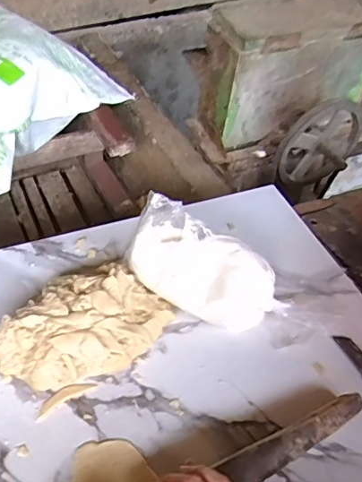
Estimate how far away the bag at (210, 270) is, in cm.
54.0
